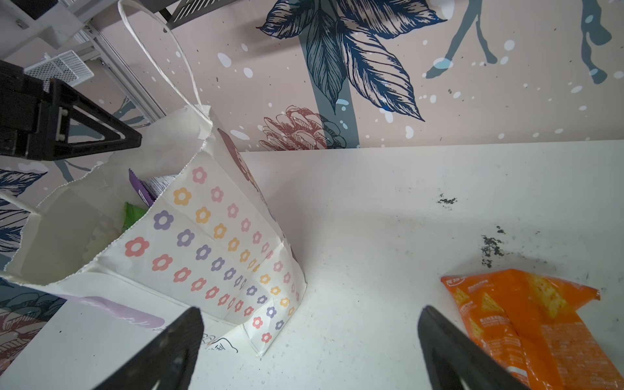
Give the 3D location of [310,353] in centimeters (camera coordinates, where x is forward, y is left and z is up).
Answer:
(29.5, 0.1, -20.4)

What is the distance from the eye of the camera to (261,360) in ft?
1.010

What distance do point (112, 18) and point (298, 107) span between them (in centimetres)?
49.5

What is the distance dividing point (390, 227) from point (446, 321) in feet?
0.999

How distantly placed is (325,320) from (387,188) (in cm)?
24.9

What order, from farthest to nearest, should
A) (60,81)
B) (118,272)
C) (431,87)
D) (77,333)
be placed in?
(77,333) → (431,87) → (60,81) → (118,272)

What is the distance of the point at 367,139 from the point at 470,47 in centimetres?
23.7

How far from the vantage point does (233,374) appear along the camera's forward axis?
1.006 ft

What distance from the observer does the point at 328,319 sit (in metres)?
0.314

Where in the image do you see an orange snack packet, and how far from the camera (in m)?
[526,324], 0.208 m

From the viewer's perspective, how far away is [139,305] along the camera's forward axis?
0.176m

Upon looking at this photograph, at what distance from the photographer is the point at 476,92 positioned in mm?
389

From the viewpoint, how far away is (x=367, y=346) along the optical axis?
279 millimetres

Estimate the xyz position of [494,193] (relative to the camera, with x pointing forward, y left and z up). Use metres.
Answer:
(0.354, -0.298, -0.003)

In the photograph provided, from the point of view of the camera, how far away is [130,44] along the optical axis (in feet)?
1.867

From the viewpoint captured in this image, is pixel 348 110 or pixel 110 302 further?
pixel 348 110

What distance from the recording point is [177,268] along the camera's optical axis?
0.181 m

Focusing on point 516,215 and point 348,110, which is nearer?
point 516,215
